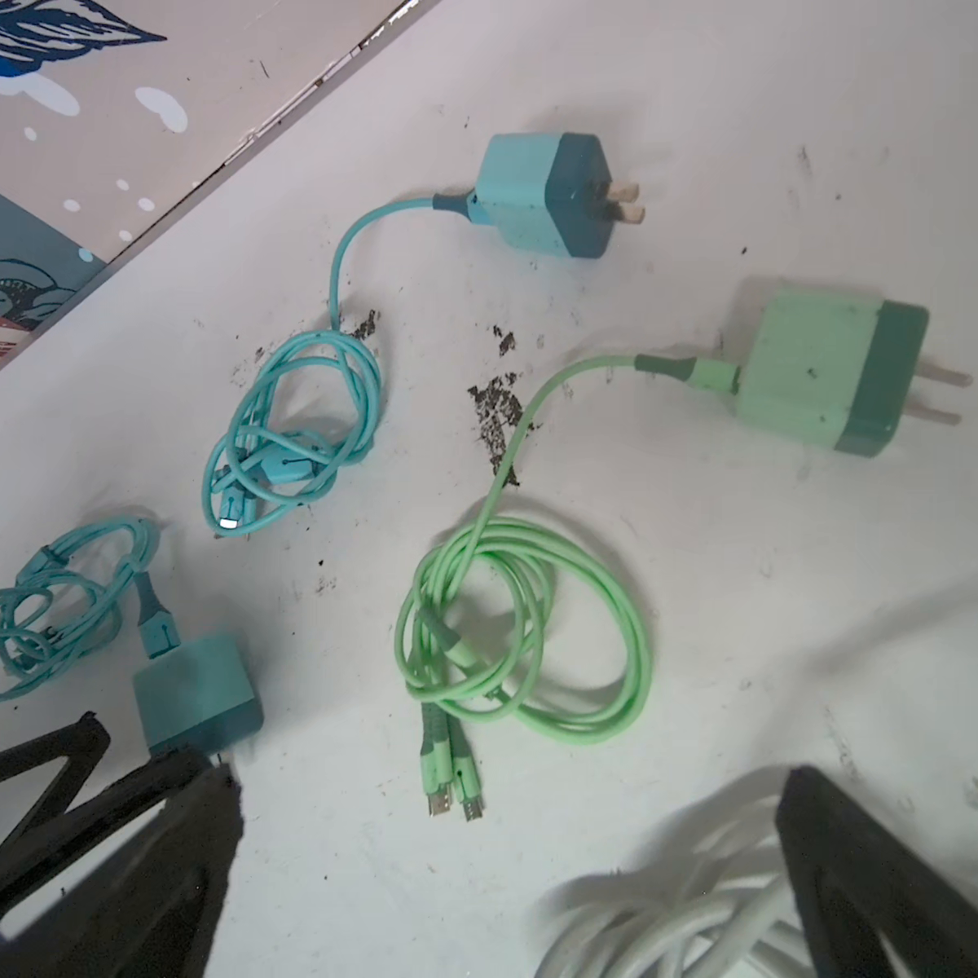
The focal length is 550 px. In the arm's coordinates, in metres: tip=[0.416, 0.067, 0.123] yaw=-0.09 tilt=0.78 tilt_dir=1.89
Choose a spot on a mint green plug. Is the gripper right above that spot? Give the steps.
Mint green plug: pixel (834, 382)
Where the gripper would land: (622, 715)
Error right in the picture ≈ 0.071 m
Error up in the picture ≈ 0.095 m
Picture right, in the arm's axes = (cos(yaw), sin(yaw)) = (cos(-0.09), sin(-0.09)) = (0.996, -0.090)
Picture up, in the arm's axes = (-sin(yaw), cos(yaw)) = (0.090, 0.996)
Move = error right * picture right + error up * picture up = 0.071 * (0.996, -0.090) + 0.095 * (0.090, 0.996) = (0.079, 0.088) m
Target = tip + move = (0.416, 0.067) + (0.079, 0.088) = (0.495, 0.155) m
Length of the move = sqrt(0.079^2 + 0.088^2) = 0.118 m
Lined up (within 0.02 m)? 0.118 >= 0.02, so no
